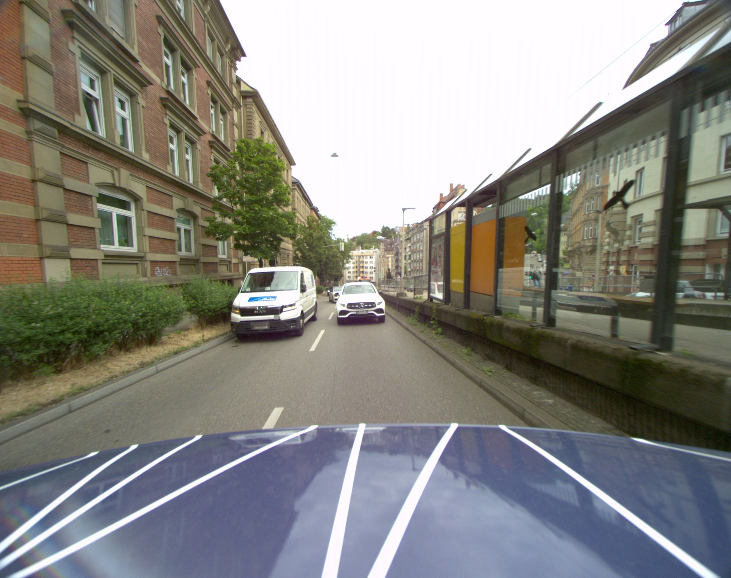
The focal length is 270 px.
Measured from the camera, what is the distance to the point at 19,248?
245 inches

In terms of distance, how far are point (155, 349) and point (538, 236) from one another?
15.4 m

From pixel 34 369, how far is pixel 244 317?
3958mm

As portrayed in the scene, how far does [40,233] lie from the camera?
660 centimetres

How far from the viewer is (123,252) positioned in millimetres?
9357

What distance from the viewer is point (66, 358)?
14.4ft

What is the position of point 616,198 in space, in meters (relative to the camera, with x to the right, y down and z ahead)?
(23.99, -8.58, 26.04)

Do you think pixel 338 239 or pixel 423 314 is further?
pixel 338 239

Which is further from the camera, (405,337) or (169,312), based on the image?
(405,337)

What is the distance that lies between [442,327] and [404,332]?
98.0 inches

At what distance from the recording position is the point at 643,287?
11045 mm

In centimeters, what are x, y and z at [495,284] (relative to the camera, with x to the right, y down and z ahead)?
(216, -7, 450)

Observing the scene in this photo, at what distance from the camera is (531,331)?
3.94 metres

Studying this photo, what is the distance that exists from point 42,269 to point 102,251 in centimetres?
214

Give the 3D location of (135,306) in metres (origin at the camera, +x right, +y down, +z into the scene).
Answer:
(-4.68, 0.35, 5.54)

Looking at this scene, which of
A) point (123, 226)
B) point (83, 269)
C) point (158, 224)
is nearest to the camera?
point (83, 269)

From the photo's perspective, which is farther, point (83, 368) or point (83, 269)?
point (83, 269)

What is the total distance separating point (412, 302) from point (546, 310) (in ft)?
23.8

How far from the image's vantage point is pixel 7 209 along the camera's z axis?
6014 millimetres

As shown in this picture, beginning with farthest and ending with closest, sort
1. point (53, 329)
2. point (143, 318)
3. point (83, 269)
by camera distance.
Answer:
point (83, 269)
point (143, 318)
point (53, 329)

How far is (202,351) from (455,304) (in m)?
6.35

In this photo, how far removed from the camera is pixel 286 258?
1269 inches

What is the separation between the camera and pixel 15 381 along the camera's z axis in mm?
3727
